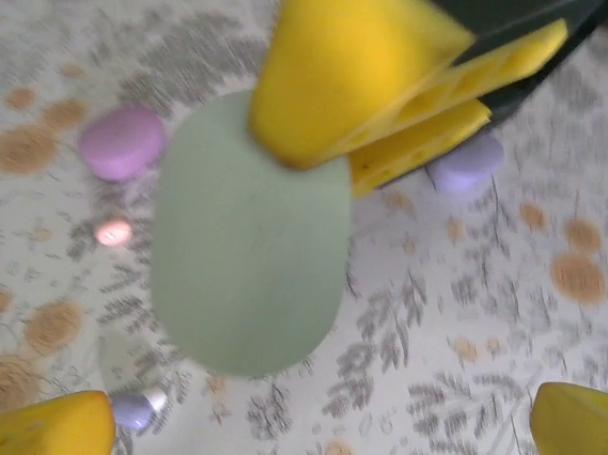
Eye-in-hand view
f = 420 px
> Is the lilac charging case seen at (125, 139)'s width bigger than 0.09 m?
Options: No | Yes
No
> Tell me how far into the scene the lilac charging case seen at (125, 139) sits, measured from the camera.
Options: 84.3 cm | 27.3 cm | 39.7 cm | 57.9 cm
27.3 cm
